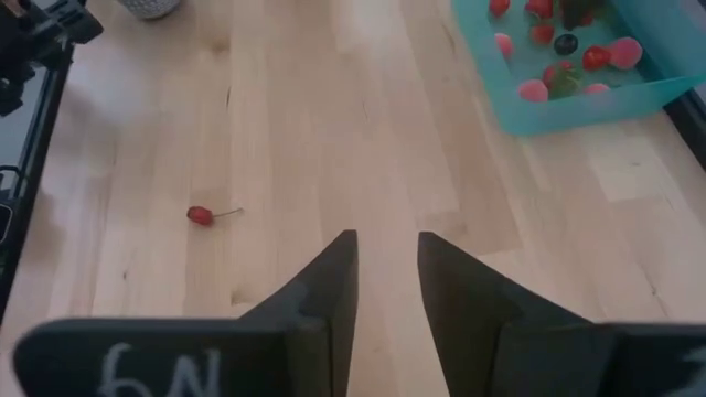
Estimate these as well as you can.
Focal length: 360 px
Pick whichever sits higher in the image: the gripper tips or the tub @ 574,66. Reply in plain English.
The tub @ 574,66 is higher in the image.
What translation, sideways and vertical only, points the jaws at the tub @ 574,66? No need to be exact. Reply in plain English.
Needs 25 centimeters to the right and 5 centimeters up to point at the tub @ 574,66.
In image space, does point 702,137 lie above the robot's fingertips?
Yes.
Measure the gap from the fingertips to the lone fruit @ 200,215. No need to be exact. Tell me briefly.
The fingertips are 30 centimeters from the lone fruit @ 200,215.
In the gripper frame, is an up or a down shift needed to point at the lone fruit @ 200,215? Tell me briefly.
It's down.
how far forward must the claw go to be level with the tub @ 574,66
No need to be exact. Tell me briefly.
About 34 centimeters, forward only.
